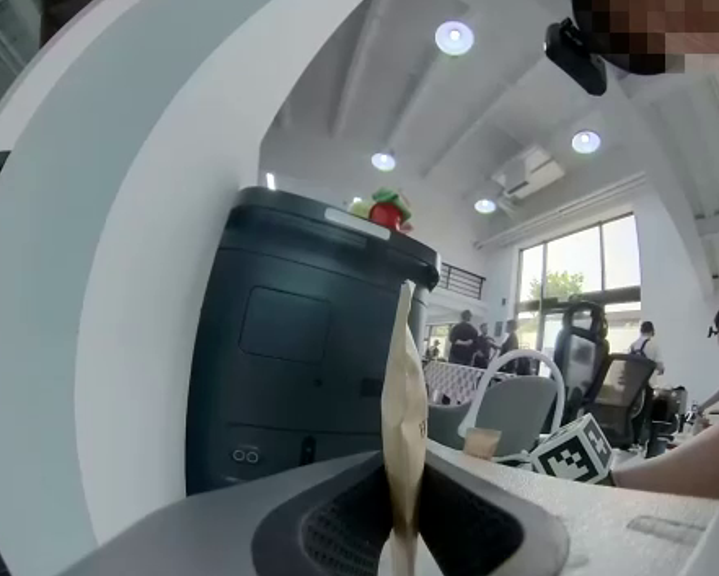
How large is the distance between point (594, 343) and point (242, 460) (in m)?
1.475

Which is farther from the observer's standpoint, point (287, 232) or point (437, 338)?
point (437, 338)

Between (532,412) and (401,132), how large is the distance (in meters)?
5.716

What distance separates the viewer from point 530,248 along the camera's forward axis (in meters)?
5.535

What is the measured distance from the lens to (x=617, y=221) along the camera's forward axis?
341.7 centimetres

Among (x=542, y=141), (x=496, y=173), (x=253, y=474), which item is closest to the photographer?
(x=253, y=474)

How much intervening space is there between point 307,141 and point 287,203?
6.081 meters

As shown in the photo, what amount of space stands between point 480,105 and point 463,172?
178.0 cm

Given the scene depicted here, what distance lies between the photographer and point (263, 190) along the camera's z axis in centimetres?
42.4

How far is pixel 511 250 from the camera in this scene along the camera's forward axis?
583.4 centimetres

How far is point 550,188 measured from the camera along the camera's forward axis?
173.81 inches

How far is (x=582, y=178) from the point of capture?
3621mm

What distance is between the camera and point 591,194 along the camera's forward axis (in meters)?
3.424

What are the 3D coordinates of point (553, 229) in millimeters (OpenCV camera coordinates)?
(4561, -1584, 4797)

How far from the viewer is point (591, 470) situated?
0.143 meters

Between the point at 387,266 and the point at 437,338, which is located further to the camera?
the point at 437,338

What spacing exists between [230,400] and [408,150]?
6092 mm

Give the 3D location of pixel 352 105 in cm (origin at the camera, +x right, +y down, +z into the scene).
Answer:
(-24.3, -369.7, 453.9)

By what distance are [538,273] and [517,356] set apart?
250.30 inches

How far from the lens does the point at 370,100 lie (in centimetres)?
435.0

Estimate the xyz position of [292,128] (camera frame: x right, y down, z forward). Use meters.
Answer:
(-1.613, -3.686, 5.327)

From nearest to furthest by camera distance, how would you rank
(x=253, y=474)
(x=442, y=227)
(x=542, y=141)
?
1. (x=253, y=474)
2. (x=542, y=141)
3. (x=442, y=227)

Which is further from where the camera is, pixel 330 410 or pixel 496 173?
pixel 496 173
